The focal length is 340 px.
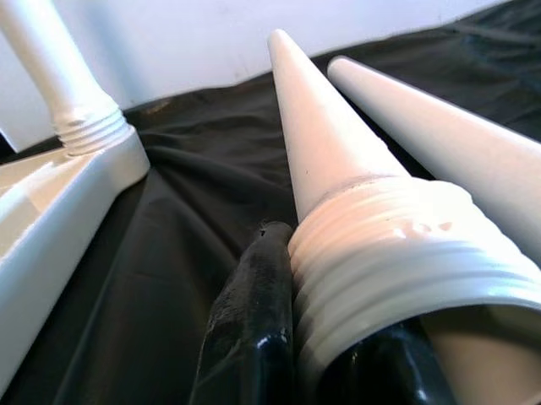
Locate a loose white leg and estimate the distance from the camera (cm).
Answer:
[372,254], 6.0 cm

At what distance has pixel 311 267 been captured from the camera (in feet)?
0.23

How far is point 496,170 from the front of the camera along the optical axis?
0.421 feet

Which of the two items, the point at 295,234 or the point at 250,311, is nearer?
the point at 250,311

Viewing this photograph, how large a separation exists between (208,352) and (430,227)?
0.04 m

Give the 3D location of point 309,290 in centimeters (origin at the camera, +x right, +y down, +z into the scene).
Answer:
(0.8, 1.8, 6.7)

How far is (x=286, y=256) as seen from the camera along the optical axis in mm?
74

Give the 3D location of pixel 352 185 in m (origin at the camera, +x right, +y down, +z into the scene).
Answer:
(0.019, -0.003, 0.081)

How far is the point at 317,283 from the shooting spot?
6.6 centimetres

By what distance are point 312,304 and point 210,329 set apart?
0.02 meters

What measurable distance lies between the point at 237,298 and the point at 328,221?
2.5 centimetres

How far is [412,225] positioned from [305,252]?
0.073 feet

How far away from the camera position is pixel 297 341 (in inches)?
2.49

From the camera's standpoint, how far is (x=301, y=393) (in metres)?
0.06

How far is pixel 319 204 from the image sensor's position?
8.4 cm

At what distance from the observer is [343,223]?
69 mm
